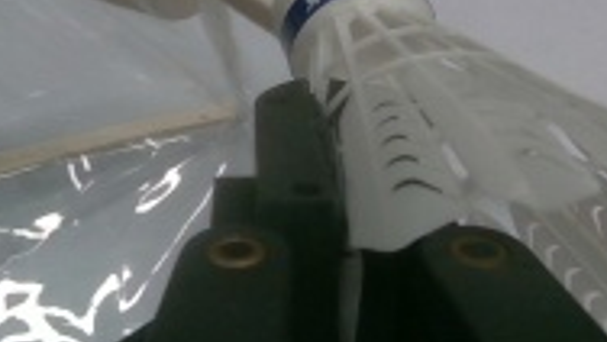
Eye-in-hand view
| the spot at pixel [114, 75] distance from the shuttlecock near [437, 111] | 11 inches |
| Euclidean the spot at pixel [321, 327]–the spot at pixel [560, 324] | 1 inch |
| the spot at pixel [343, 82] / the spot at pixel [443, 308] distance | 2 inches |
